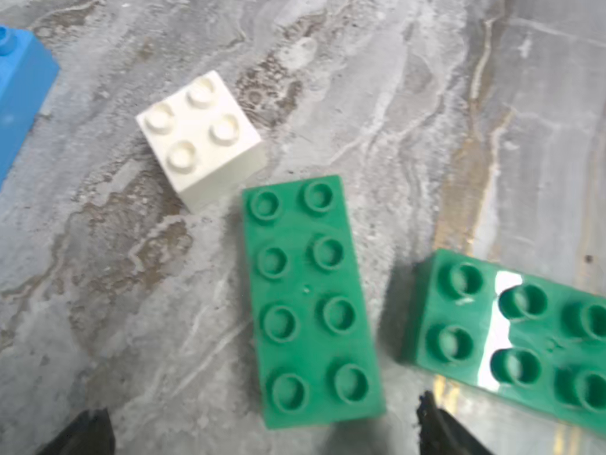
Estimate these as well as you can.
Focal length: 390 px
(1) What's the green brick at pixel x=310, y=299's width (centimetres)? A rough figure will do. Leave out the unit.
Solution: 3
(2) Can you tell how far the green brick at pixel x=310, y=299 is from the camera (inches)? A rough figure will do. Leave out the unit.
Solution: 4
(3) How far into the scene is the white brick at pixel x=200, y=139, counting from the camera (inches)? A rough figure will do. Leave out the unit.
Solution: 5
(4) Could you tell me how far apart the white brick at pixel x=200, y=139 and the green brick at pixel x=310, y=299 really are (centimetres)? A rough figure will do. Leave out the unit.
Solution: 6
